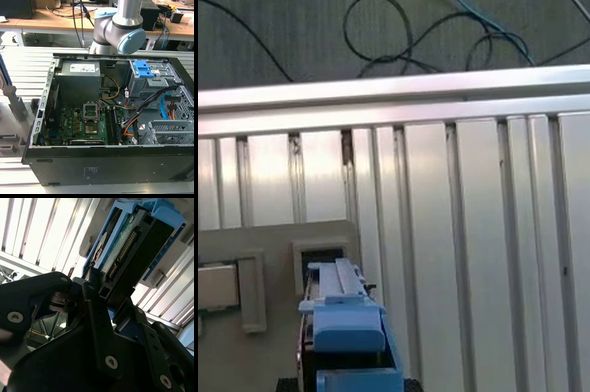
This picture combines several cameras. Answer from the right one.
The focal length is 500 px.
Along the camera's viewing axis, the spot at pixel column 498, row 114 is 40.2 centimetres out.
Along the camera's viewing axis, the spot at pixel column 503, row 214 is 40.1 centimetres out.
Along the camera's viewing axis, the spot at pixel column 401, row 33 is 126.3 centimetres out.
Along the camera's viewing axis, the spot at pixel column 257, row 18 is 120.3 centimetres out.
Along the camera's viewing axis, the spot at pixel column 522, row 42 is 131.8 centimetres out.
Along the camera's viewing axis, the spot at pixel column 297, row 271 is 35.1 centimetres out.
